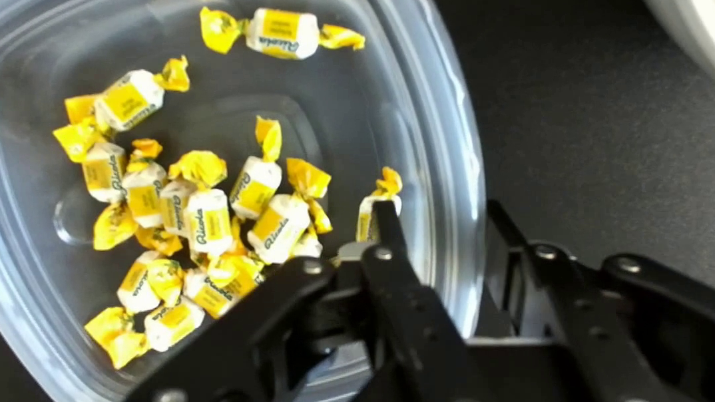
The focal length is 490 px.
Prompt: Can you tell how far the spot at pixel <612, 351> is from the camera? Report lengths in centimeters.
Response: 8.5 cm.

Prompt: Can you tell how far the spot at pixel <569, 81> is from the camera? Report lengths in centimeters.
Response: 18.5 cm.

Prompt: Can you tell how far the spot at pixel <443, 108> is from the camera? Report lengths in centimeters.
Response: 14.4 cm.

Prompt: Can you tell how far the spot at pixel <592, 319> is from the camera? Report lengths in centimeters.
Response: 9.4 cm.

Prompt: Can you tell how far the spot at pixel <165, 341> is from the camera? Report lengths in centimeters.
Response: 20.8 cm.

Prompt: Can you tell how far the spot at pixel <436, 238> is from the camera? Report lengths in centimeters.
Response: 16.6 cm.

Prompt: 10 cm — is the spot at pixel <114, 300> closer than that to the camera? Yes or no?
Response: No.

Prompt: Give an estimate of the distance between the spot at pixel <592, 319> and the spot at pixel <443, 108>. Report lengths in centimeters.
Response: 7.3 cm.

